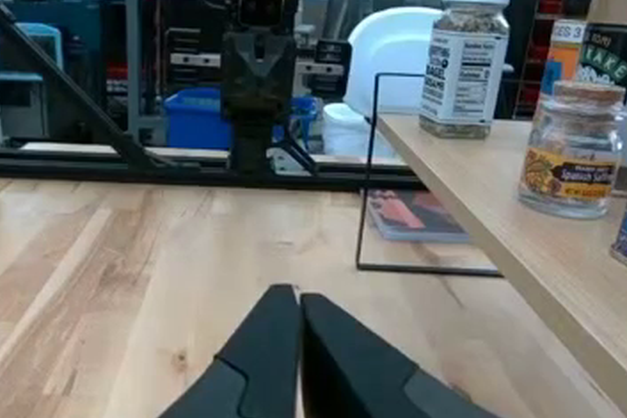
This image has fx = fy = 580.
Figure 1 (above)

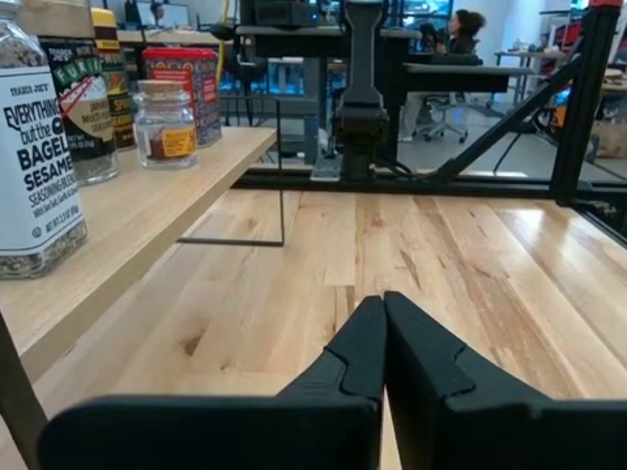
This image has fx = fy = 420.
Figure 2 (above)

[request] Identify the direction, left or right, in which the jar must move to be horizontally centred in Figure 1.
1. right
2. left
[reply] 2.
